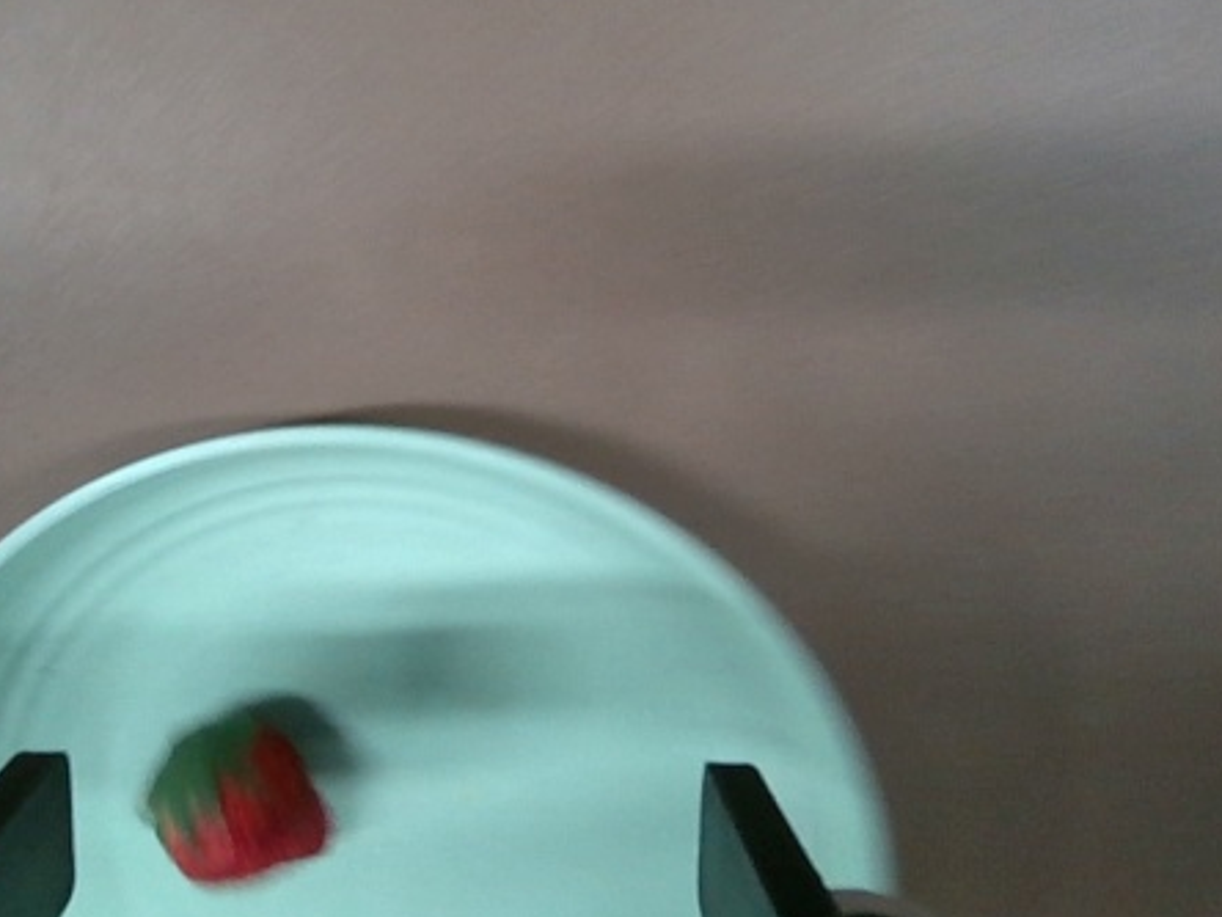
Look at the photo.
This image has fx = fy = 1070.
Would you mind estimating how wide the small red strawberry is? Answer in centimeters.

3 centimeters

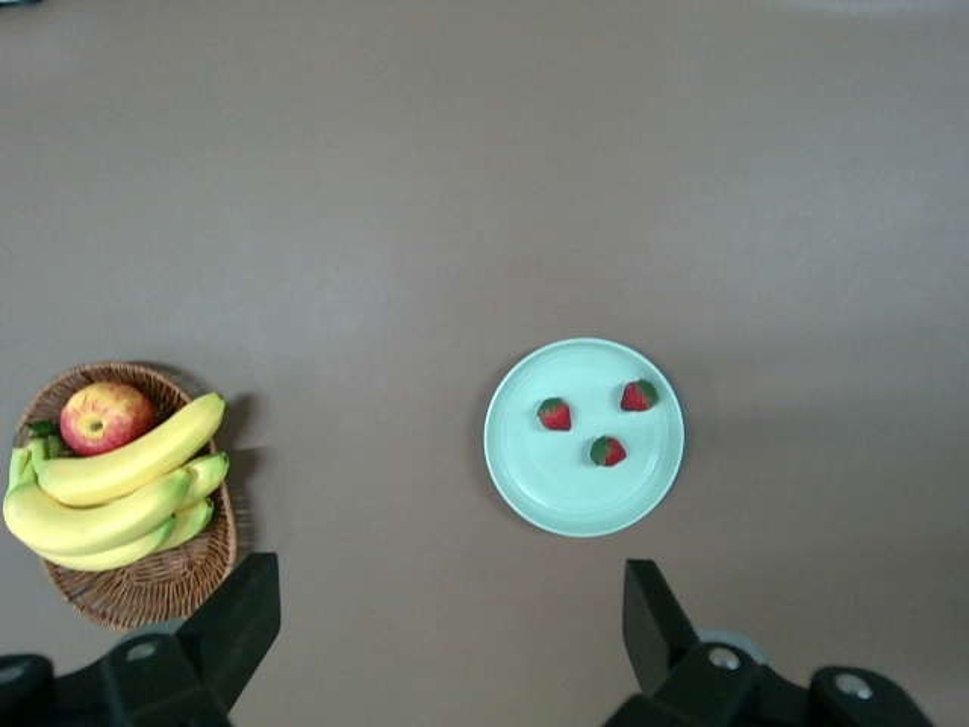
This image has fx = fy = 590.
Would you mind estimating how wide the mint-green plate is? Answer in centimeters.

20 centimeters

